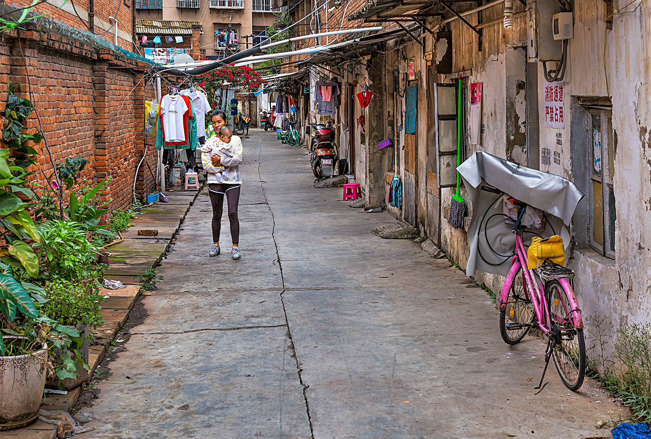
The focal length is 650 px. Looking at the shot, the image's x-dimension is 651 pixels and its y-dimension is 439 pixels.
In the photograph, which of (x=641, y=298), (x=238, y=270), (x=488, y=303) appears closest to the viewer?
(x=641, y=298)

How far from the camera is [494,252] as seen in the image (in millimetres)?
5844

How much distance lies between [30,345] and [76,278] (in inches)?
38.4

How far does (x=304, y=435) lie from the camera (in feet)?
13.3

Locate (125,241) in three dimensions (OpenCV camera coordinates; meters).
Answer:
(-3.00, 0.32, 9.79)

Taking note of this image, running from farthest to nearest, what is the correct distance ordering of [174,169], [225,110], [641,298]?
1. [225,110]
2. [174,169]
3. [641,298]

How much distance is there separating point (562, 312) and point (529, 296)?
0.47 meters

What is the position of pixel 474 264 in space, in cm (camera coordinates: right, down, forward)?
(134, 41, 584)

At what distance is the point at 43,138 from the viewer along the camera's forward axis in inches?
239

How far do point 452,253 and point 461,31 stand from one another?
2.87 m

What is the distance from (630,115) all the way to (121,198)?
941cm

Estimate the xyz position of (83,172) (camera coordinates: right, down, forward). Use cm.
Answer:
(-354, -69, 952)

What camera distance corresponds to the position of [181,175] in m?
17.0

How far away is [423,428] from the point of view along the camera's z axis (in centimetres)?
412

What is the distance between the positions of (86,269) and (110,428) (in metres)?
1.48

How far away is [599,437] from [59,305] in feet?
11.8

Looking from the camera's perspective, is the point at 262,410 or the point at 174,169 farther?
the point at 174,169

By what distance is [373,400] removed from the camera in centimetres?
455

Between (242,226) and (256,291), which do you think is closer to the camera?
(256,291)

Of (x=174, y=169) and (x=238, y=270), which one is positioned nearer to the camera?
(x=238, y=270)

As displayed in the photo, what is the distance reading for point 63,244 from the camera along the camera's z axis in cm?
493

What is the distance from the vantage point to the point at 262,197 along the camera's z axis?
1588 cm

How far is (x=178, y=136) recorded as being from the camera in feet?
45.9
